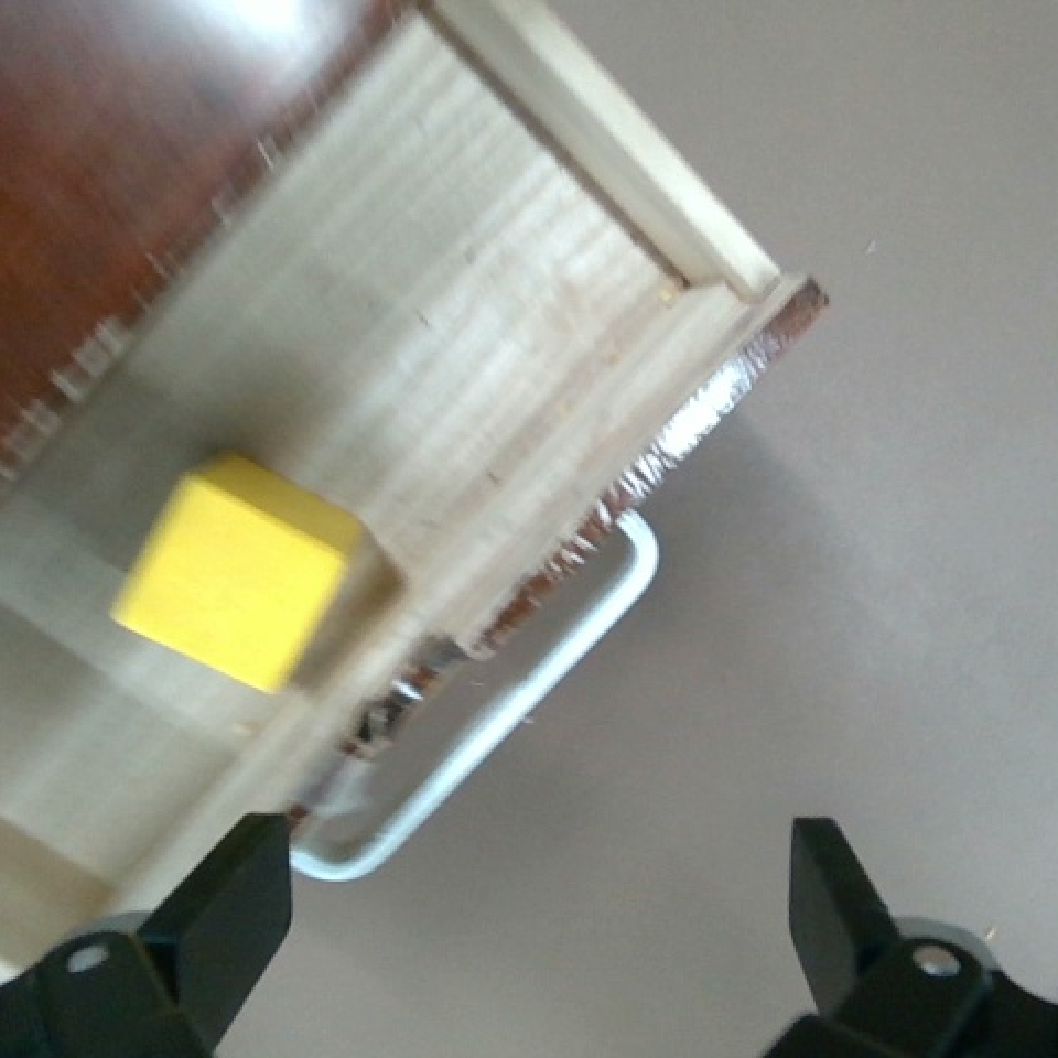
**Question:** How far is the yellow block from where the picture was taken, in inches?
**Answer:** 9.7 inches

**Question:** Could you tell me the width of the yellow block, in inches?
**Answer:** 2.0 inches

